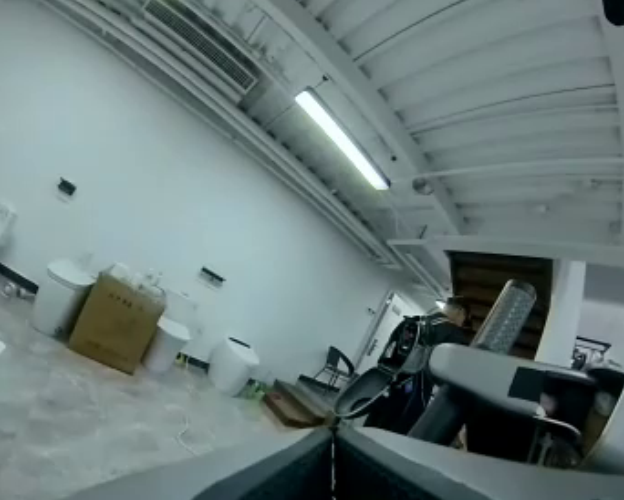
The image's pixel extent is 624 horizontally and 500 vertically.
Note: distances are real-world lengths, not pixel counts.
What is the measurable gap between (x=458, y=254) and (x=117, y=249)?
3934 millimetres

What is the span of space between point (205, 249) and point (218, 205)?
518 mm

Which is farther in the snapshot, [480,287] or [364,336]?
[364,336]

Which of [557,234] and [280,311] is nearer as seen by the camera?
[557,234]

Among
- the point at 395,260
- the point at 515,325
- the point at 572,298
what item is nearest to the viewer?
the point at 515,325

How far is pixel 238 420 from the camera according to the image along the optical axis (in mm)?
2130

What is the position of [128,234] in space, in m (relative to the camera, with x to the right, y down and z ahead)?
(-1.886, -0.203, 2.599)

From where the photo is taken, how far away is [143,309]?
1941 millimetres

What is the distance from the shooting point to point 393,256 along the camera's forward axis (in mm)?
4089

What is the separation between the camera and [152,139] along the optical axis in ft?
8.800

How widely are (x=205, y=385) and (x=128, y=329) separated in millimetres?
1092

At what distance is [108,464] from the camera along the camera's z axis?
88.5 cm

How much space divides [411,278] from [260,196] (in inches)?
122.65

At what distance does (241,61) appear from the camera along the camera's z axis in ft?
7.591

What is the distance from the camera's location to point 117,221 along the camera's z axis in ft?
8.326

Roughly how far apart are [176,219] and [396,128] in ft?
7.755

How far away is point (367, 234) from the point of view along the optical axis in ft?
12.434

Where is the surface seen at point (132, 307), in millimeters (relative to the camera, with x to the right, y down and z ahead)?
(-1390, 406, 1899)

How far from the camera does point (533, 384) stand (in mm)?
120

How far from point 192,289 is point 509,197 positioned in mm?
3428

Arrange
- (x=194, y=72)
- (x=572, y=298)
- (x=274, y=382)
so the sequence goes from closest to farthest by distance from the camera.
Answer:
(x=572, y=298), (x=194, y=72), (x=274, y=382)

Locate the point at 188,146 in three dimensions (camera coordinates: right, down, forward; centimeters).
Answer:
(-135.0, -115.6, 289.2)
